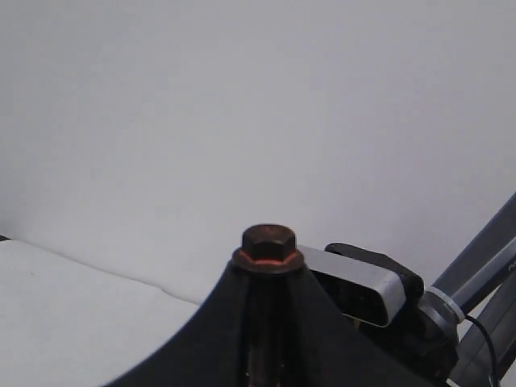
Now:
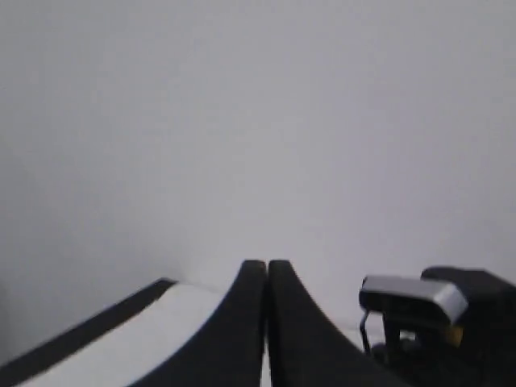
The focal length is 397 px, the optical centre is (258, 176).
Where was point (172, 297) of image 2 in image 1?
out of view
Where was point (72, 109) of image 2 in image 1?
out of view
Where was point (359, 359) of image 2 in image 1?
on the gripper
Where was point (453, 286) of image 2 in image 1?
moved
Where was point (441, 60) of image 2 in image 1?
[326, 58]
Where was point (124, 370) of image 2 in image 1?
out of view
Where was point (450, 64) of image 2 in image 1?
[334, 65]
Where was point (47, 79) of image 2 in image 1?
out of view
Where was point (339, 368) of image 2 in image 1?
on the gripper
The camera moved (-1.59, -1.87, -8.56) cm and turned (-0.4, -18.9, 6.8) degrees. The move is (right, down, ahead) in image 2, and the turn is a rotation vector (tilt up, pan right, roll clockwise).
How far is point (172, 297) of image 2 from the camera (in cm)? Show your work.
Same point in image 1: out of view, so can't triangulate
Depth by eye ≈ 67.8 cm
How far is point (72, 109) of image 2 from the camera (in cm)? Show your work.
Same point in image 1: out of view, so can't triangulate
Depth by eye ≈ 69.0 cm
